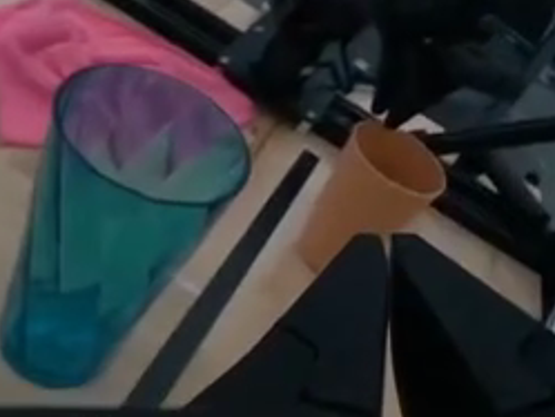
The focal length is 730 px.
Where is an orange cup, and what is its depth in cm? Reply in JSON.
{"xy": [386, 186], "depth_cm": 55.0}
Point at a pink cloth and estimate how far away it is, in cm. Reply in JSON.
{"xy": [39, 39], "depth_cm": 63.8}
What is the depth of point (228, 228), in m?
0.614
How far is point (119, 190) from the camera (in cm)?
28.8
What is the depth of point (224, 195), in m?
0.317
